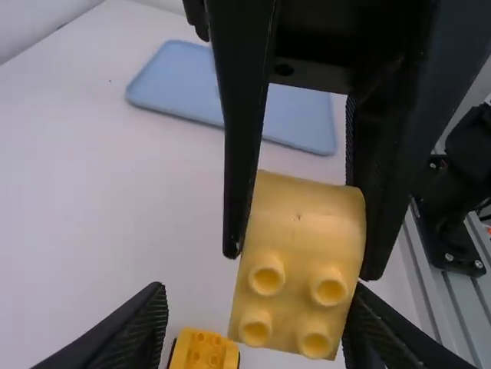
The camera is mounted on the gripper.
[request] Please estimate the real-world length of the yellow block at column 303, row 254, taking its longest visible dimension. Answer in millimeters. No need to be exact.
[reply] 48 millimetres.
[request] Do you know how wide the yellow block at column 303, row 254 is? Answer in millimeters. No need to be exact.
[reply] 31 millimetres.
